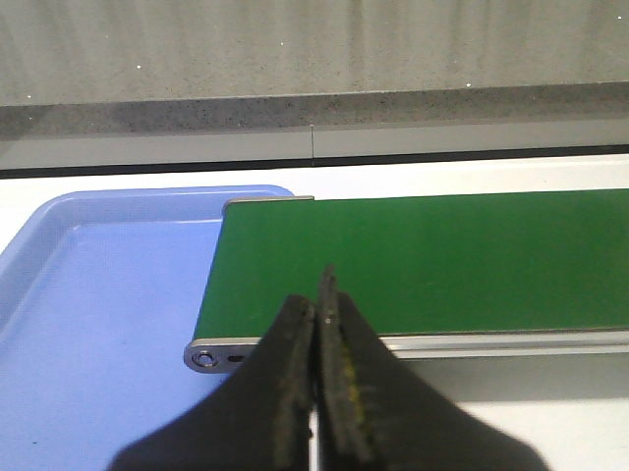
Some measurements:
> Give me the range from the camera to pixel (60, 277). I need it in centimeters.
45.2 centimeters
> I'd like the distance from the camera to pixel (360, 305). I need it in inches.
12.6 inches
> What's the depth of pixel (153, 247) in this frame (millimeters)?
480 millimeters
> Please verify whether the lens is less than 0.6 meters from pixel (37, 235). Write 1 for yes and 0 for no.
1
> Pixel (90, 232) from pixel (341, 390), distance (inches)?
19.3 inches
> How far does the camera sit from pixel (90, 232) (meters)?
0.505 meters
